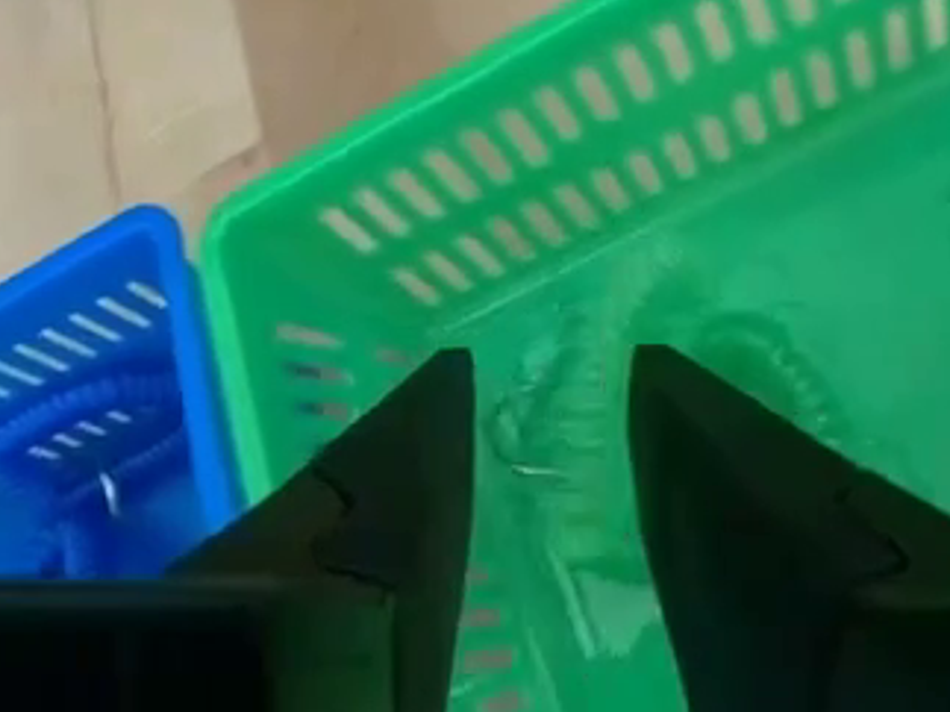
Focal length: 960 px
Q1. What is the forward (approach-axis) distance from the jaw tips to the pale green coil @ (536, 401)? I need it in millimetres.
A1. 60 millimetres

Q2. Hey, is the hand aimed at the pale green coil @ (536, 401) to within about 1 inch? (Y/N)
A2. N

